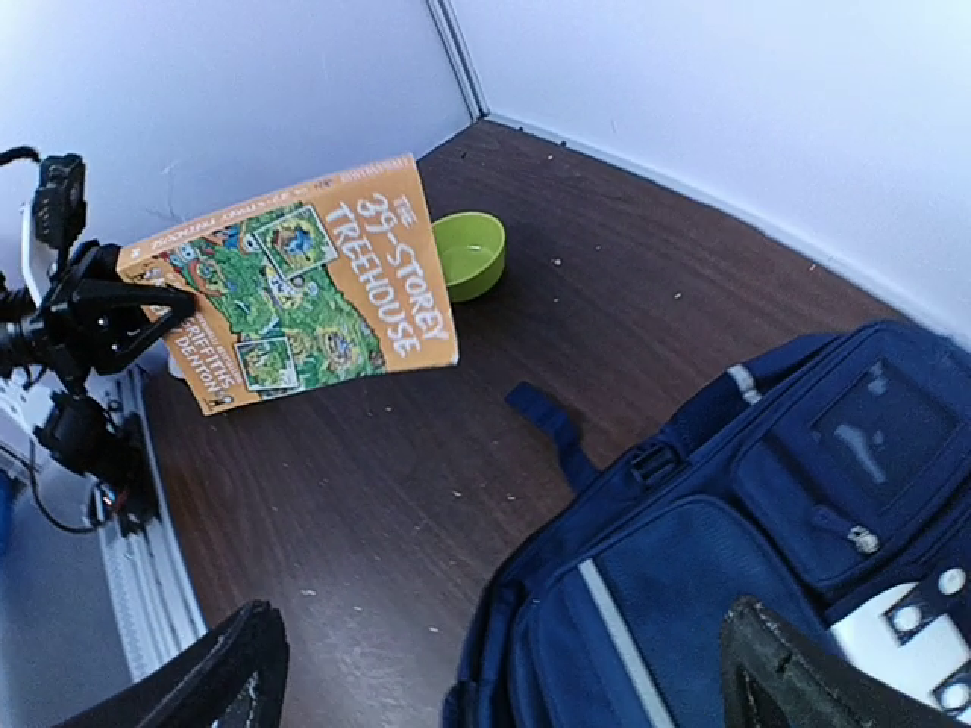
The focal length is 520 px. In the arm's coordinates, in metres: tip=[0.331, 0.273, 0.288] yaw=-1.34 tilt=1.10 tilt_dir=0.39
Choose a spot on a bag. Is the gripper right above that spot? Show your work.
Bag: at (807, 486)
Spot straight below the gripper: (618, 674)
Gap right in the picture ≈ 0.134 m
Gap up in the picture ≈ 0.092 m
Picture right, in the arm's axes = (cos(yaw), sin(yaw)) = (cos(-1.34), sin(-1.34)) = (0.229, -0.973)
Picture up, in the arm's axes = (-sin(yaw), cos(yaw)) = (0.973, 0.229)
Move = gap right · picture right + gap up · picture up = 0.134 · (0.229, -0.973) + 0.092 · (0.973, 0.229) = (0.120, -0.109) m
New position = tip + move = (0.331, 0.273) + (0.120, -0.109) = (0.451, 0.164) m
Length of the move = √(0.120² + (-0.109)²) = 0.162 m
Lined up (within 0.02 m)? 0.162 ≥ 0.02, so no
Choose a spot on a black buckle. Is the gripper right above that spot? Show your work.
Black buckle: at (656, 461)
Spot straight below the gripper: (618, 674)
Gap right in the picture ≈ 0.039 m
Gap up in the picture ≈ 0.146 m
Picture right, in the arm's axes = (cos(yaw), sin(yaw)) = (cos(-1.34), sin(-1.34)) = (0.229, -0.973)
Picture up, in the arm's axes = (-sin(yaw), cos(yaw)) = (0.973, 0.229)
Move = gap right · picture right + gap up · picture up = 0.039 · (0.229, -0.973) + 0.146 · (0.973, 0.229) = (0.151, -0.005) m
New position = tip + move = (0.331, 0.273) + (0.151, -0.005) = (0.482, 0.268) m
Length of the move = √(0.151² + (-0.005)²) = 0.151 m
Lined up (within 0.02 m)? 0.151 ≥ 0.02, so no
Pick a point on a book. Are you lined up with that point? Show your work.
Book: at (314, 279)
Spot straight below the gripper: (618, 674)
Gap right in the picture ≈ -0.134 m
Gap up in the picture ≈ 0.209 m
Picture right, in the arm's axes = (cos(yaw), sin(yaw)) = (cos(-1.34), sin(-1.34)) = (0.229, -0.973)
Picture up, in the arm's axes = (-sin(yaw), cos(yaw)) = (0.973, 0.229)
Move = gap right · picture right + gap up · picture up = -0.134 · (0.229, -0.973) + 0.209 · (0.973, 0.229) = (0.173, 0.178) m
New position = tip + move = (0.331, 0.273) + (0.173, 0.178) = (0.504, 0.451) m
Length of the move = √(0.173² + 0.178²) = 0.248 m
Lined up (within 0.02 m)? 0.248 ≥ 0.02, so no
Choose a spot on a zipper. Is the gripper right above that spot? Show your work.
Zipper: at (827, 519)
Spot straight below the gripper: (618, 674)
Gap right in the picture ≈ 0.140 m
Gap up in the picture ≈ 0.067 m
Picture right, in the arm's axes = (cos(yaw), sin(yaw)) = (cos(-1.34), sin(-1.34)) = (0.229, -0.973)
Picture up, in the arm's axes = (-sin(yaw), cos(yaw)) = (0.973, 0.229)
Move = gap right · picture right + gap up · picture up = 0.140 · (0.229, -0.973) + 0.067 · (0.973, 0.229) = (0.097, -0.121) m
New position = tip + move = (0.331, 0.273) + (0.097, -0.121) = (0.428, 0.152) m
Length of the move = √(0.097² + (-0.121)²) = 0.155 m
Lined up (within 0.02 m)? 0.155 ≥ 0.02, so no
